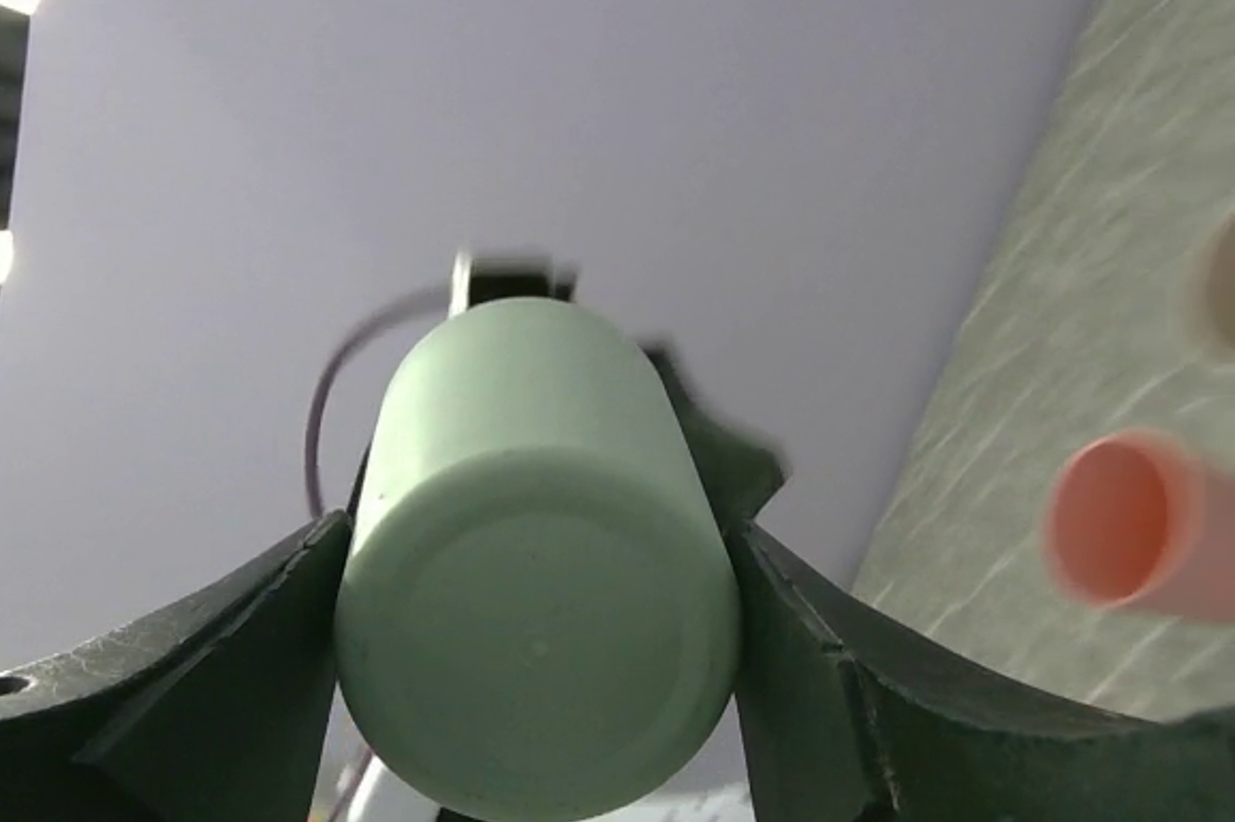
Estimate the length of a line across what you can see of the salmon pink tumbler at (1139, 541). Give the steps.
Real size ≈ 8.7 cm
Opposite edges: (1139, 430), (1139, 609)
Apparent size = 609 − 430 = 179 px
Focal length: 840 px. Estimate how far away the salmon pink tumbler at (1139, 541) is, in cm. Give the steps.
Depth = focal length × real size / apparent size = 840 × 8.7 / 179 = 40.8 cm
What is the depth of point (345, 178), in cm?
74.0
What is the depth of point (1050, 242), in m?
0.698
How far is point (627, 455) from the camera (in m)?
0.121
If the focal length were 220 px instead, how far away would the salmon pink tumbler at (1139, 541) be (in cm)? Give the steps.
Depth = focal length × real size / apparent size = 220 × 8.7 / 179 = 10.7 cm
